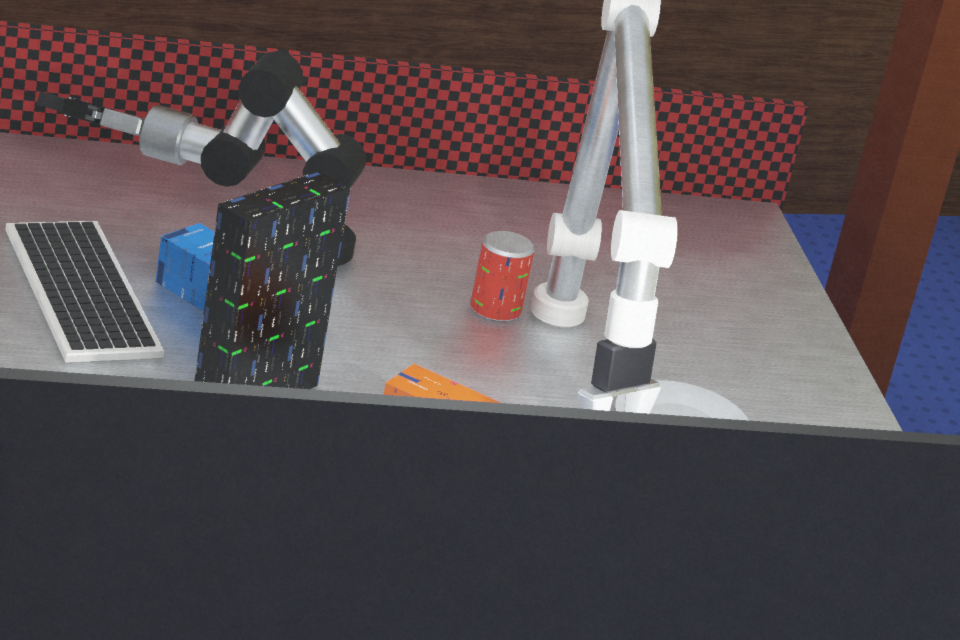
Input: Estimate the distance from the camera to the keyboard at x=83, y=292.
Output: About 3.21 metres.
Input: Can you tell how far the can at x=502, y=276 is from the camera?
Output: It's about 3.34 metres away.
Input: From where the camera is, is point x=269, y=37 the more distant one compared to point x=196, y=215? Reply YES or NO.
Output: YES
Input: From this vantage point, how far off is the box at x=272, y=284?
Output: Roughly 2.97 metres from the viewpoint.
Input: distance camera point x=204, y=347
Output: Its depth is about 2.99 metres.
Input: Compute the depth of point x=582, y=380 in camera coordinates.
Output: Somewhere near 3.27 metres.
